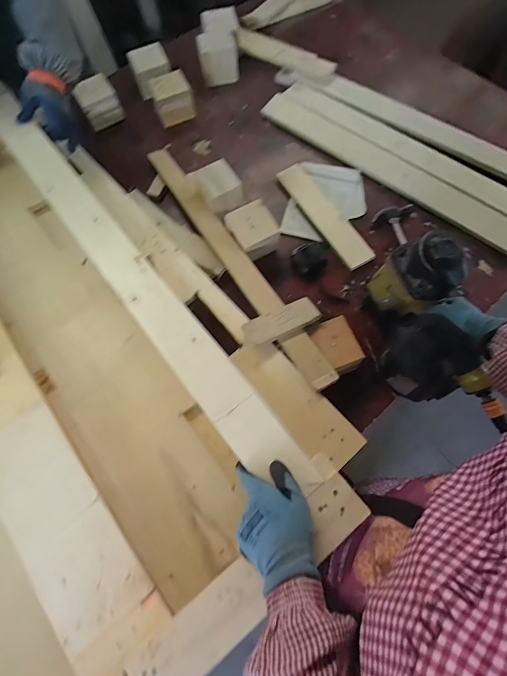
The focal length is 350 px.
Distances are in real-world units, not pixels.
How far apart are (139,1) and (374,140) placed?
1716mm

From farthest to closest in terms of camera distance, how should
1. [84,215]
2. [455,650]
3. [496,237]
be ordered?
[496,237], [84,215], [455,650]

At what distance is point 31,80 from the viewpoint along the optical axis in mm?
696

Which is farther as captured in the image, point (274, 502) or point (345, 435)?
point (345, 435)

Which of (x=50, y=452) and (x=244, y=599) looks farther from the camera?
(x=50, y=452)

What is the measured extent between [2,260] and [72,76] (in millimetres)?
413

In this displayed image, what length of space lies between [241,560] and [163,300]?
1.214ft

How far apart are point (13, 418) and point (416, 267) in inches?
24.76

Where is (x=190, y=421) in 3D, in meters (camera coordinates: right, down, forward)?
(-0.102, 0.135, 0.576)

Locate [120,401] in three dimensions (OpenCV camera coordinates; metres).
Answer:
(-0.223, 0.107, 0.596)

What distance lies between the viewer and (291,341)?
634mm

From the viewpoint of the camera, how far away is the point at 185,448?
0.562 metres

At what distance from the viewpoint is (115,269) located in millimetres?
573

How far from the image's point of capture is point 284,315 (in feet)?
2.156

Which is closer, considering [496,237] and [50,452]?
[50,452]

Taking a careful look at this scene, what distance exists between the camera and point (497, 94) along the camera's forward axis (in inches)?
40.82

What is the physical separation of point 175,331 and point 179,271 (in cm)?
20.6

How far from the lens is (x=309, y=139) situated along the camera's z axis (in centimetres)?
94.8

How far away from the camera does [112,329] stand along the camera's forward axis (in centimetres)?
63.7

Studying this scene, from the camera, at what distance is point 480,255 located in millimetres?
807

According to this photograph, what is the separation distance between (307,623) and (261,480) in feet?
0.504

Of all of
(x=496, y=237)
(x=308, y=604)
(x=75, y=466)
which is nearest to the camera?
(x=308, y=604)

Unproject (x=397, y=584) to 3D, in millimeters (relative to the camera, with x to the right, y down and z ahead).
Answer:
(112, 191, 275)
